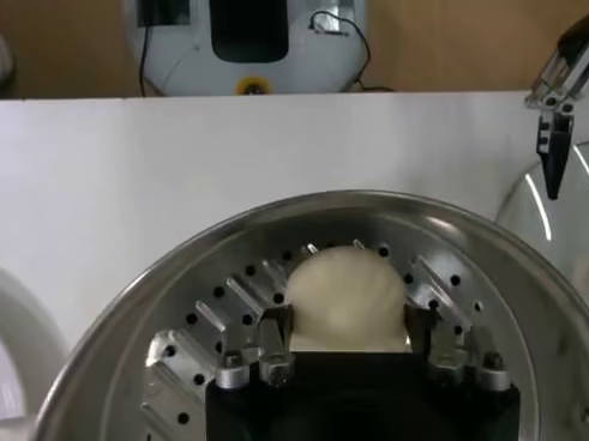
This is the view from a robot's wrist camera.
- the point at 72,78 distance from lens: 1.165 meters
- distance from camera to the point at 212,319: 0.241 meters
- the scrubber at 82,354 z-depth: Scrubber not found
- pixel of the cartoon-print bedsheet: Not in view
